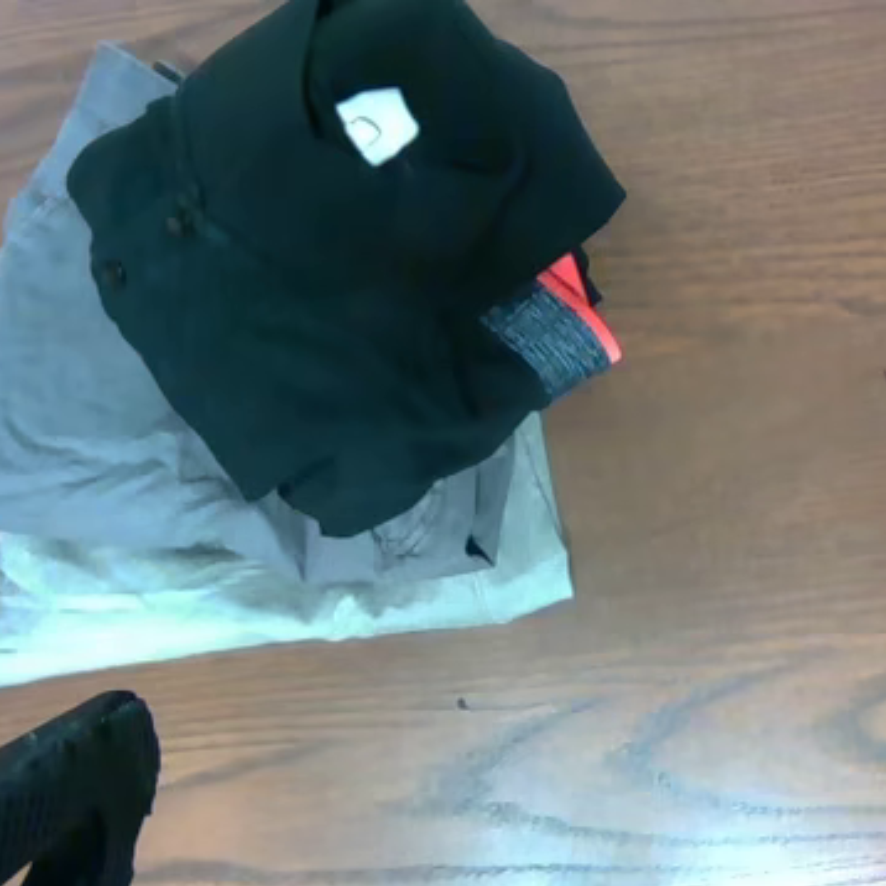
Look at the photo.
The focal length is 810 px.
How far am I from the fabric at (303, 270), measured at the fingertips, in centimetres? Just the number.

28.4

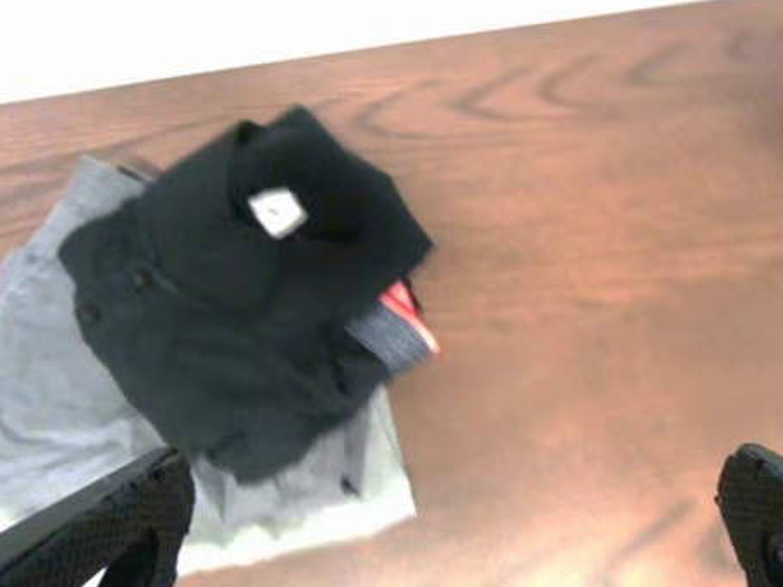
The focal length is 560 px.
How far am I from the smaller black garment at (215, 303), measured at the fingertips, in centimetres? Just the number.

30.2

